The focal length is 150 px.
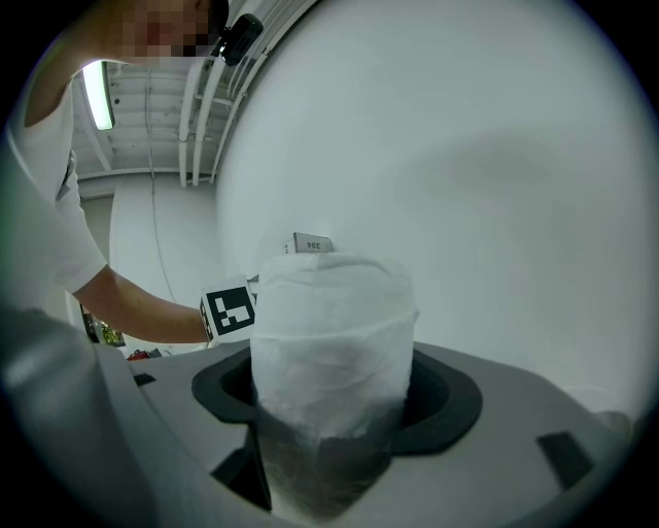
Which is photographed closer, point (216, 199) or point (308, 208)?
point (308, 208)

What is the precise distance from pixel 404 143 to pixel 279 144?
501 millimetres

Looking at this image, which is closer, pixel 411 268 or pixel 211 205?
pixel 411 268

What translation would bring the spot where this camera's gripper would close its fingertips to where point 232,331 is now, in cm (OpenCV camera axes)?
(-11.4, 3.2, 5.7)

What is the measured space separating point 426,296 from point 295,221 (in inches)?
16.10

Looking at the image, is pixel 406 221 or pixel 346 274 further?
pixel 406 221

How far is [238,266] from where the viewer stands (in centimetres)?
109.4

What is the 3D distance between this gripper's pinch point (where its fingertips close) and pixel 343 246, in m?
0.260

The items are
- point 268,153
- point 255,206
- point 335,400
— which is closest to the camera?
point 335,400

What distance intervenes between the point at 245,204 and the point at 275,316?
0.971 metres

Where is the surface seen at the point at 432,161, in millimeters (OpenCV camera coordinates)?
(160, -158, 194)

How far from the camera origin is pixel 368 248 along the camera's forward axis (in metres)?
0.303

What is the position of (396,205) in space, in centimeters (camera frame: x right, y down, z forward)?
(11.5, -9.8, 25.0)

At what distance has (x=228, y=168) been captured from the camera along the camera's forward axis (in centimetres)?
122.6

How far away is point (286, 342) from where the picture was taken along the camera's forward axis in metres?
0.066

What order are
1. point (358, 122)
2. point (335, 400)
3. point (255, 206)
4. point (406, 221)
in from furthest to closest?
1. point (255, 206)
2. point (358, 122)
3. point (406, 221)
4. point (335, 400)

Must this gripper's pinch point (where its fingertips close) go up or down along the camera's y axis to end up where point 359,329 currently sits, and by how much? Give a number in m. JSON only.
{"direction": "up", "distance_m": 0.022}

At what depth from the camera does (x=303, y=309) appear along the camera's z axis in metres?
0.070

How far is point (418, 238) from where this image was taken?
0.761ft

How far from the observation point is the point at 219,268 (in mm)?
1944

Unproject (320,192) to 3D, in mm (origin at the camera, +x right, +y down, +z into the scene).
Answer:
(-26, -178, 379)

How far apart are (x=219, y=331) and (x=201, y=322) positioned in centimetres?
9.6

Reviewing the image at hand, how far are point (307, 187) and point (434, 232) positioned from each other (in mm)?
344

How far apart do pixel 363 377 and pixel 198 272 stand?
99.75 inches

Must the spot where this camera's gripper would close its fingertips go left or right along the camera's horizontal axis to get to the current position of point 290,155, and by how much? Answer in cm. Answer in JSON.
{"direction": "left", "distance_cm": 12.8}

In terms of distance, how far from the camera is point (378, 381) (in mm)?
64

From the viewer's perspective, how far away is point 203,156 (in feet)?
5.164
